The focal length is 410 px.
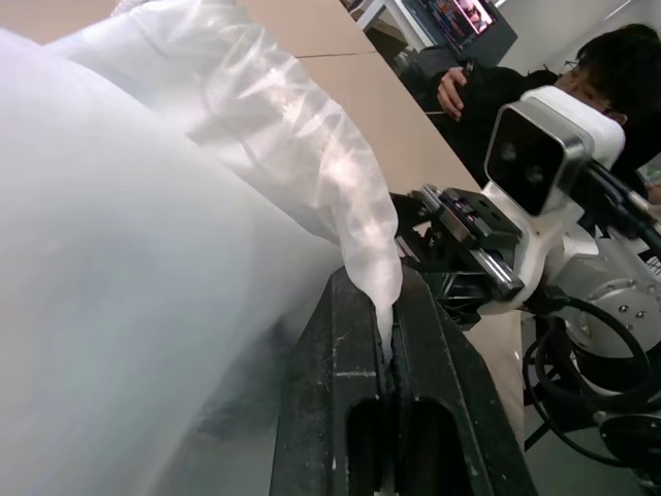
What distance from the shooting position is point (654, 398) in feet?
0.850

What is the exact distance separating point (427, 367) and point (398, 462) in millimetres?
16

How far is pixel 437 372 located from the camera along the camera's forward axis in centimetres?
6.1

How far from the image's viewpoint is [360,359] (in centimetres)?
6.3

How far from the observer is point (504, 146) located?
0.602 ft

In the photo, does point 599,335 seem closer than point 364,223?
No

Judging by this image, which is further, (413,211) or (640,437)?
(640,437)

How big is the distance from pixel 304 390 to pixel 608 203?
0.142 meters

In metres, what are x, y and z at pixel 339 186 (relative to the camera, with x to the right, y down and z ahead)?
(0.002, -0.012, 0.077)

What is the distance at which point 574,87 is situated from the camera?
92.0cm

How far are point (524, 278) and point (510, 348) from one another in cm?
23.0

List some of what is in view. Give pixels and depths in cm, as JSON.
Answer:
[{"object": "person", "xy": [579, 83], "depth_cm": 91.4}]

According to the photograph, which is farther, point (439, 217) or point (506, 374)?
point (506, 374)

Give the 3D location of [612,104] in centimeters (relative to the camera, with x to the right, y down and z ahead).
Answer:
(63.9, -32.8, 90.7)

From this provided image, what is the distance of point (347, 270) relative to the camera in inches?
2.95

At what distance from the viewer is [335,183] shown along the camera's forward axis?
0.077m

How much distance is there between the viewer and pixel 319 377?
6.1 centimetres
